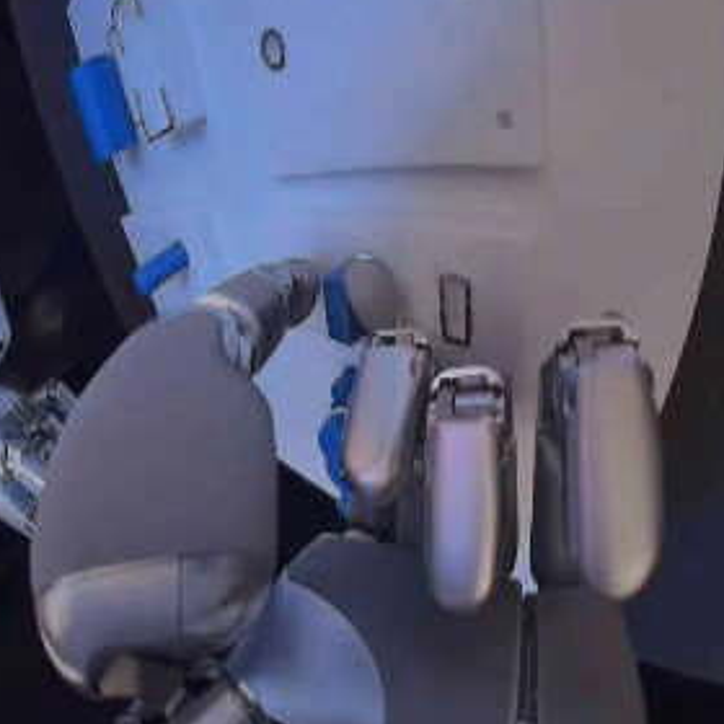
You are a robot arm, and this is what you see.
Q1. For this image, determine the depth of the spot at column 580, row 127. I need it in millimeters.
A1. 74 millimeters, roughly.

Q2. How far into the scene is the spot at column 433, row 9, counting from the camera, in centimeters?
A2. Roughly 7.4 centimeters from the viewpoint.

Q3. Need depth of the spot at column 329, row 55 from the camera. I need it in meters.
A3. The depth is 0.096 meters.

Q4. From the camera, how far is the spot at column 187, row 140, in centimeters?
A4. Looks like 16.8 centimeters.

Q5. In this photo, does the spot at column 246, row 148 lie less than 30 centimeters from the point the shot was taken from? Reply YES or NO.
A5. YES

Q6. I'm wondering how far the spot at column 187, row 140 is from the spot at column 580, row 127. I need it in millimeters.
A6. 191 millimeters or so.

